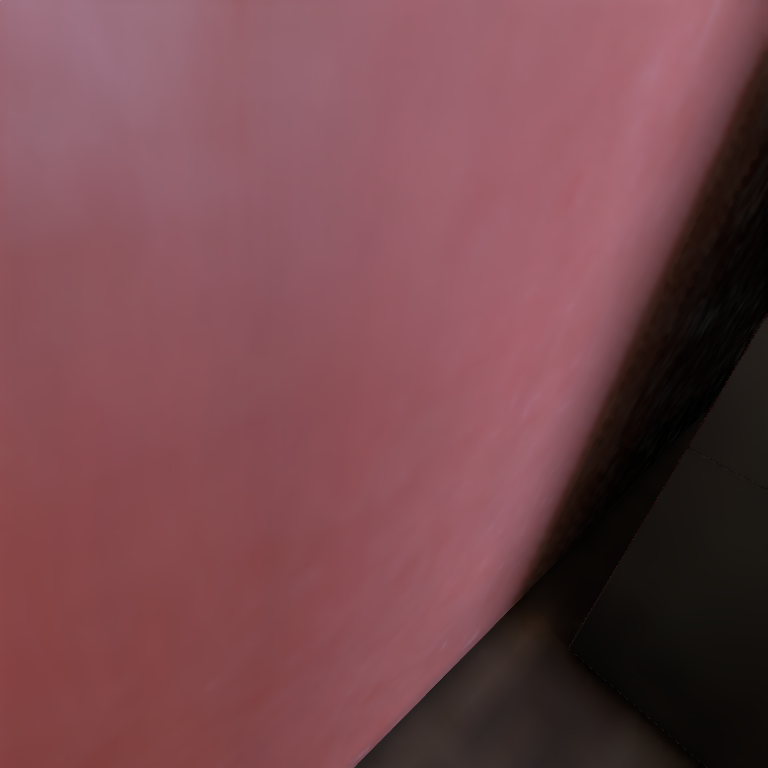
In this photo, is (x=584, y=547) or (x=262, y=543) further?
(x=584, y=547)

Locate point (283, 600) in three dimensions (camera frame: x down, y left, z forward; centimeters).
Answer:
(10.7, 5.0, 26.1)

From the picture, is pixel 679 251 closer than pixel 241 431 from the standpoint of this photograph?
No

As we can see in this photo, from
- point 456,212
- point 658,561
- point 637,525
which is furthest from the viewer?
point 637,525

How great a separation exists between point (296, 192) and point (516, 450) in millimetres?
296

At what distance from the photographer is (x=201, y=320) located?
0.149 meters

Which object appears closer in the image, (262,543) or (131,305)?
(131,305)

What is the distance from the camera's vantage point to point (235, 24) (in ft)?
0.387

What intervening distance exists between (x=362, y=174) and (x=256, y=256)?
43mm

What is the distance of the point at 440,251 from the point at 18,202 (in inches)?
5.65

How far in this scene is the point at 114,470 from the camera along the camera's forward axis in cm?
15.4

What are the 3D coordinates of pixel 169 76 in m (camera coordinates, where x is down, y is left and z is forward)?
(-0.066, 0.046, 0.114)

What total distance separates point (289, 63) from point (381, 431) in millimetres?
156

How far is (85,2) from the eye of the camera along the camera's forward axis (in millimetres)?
98

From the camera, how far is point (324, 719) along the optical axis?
39.3cm

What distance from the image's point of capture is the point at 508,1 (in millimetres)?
171

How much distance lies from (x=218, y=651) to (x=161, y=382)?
0.154 meters

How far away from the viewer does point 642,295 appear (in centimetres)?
42.8

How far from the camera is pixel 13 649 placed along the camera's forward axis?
0.160m

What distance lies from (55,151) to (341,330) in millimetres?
104

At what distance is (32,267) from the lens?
0.113 meters

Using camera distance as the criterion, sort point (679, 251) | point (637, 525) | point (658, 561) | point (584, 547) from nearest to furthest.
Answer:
1. point (679, 251)
2. point (658, 561)
3. point (584, 547)
4. point (637, 525)

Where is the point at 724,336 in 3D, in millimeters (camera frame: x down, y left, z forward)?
(-75, -539, 835)
